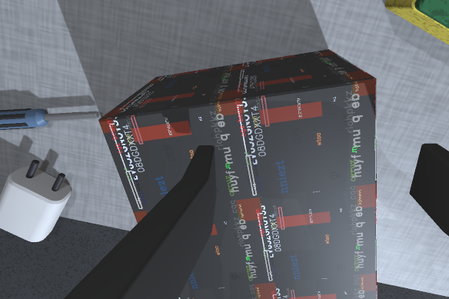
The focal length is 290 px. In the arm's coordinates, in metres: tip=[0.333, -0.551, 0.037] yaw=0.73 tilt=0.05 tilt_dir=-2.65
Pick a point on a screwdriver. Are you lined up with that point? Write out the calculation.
Screwdriver: at (37, 117)
Spot straight below the gripper: (309, 153)
Offset right in the image: about -0.163 m
Offset up in the image: about -0.011 m (as if seen from straight overhead; perspective puts the point's pixel above the landing spot)
Image right, in the arm's axes = (cos(yaw), sin(yaw)) = (cos(0.73), sin(0.73)) = (0.745, 0.667)
Image up, in the arm's axes = (-sin(yaw), cos(yaw)) = (-0.667, 0.745)
Move = offset right * image right + offset up * image up = -0.163 * (0.745, 0.667) + (-0.011) * (-0.667, 0.745) = (-0.114, -0.117) m
New position = tip + move = (0.333, -0.551) + (-0.114, -0.117) = (0.219, -0.668) m
Distance to move = sqrt((-0.114)^2 + (-0.117)^2) = 0.163 m
Lined up (within 0.02 m)? 0.163 >= 0.02, so no
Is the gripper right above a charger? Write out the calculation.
Charger: at (32, 202)
Spot straight below the gripper: (309, 153)
Offset right in the image: about -0.175 m
Offset up in the image: about -0.071 m
Image right, in the arm's axes = (cos(yaw), sin(yaw)) = (cos(0.73), sin(0.73)) = (0.745, 0.667)
Image up, in the arm's axes = (-sin(yaw), cos(yaw)) = (-0.667, 0.745)
Move = offset right * image right + offset up * image up = -0.175 * (0.745, 0.667) + (-0.071) * (-0.667, 0.745) = (-0.083, -0.170) m
New position = tip + move = (0.333, -0.551) + (-0.083, -0.170) = (0.250, -0.721) m
Distance to move = sqrt((-0.083)^2 + (-0.170)^2) = 0.189 m
Lined up (within 0.02 m)? 0.189 >= 0.02, so no
